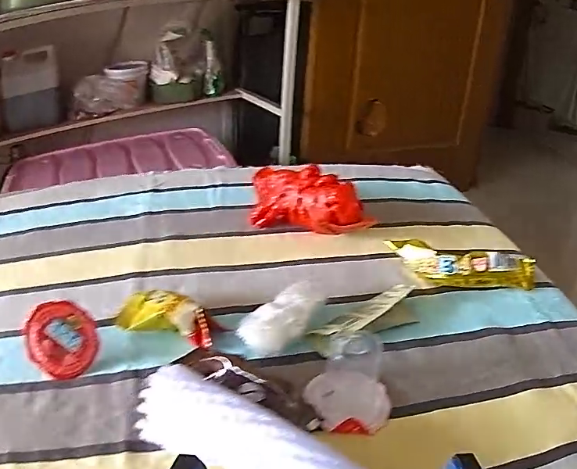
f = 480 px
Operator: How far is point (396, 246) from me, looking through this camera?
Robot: About 35.6 centimetres.
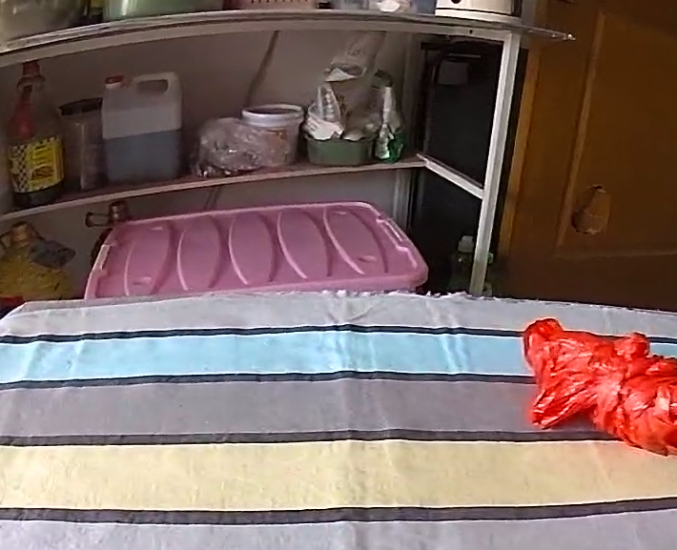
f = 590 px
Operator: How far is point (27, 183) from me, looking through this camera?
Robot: About 102.3 centimetres.
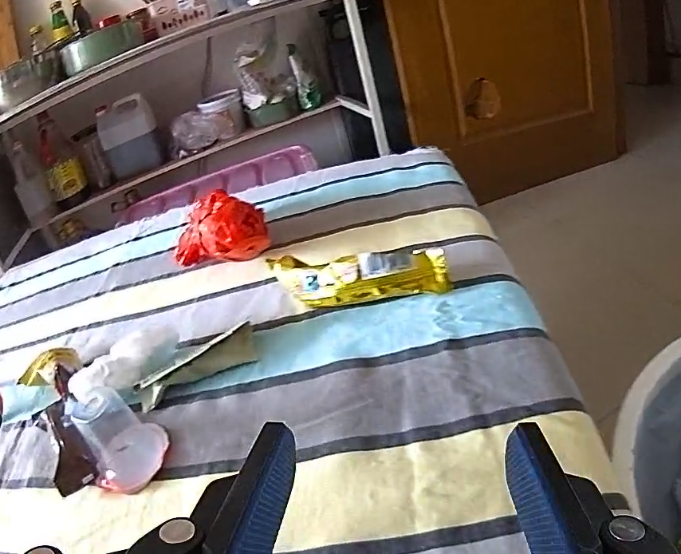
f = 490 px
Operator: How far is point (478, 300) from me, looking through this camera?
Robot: About 26.0 centimetres.
